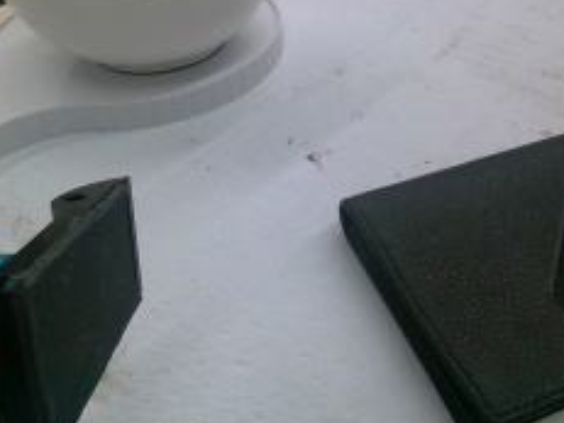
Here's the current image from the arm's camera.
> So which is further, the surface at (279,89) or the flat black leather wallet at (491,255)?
surface at (279,89)
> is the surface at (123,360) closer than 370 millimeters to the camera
Yes
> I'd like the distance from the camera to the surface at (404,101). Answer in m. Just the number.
0.273
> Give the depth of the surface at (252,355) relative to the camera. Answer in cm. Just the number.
17.3
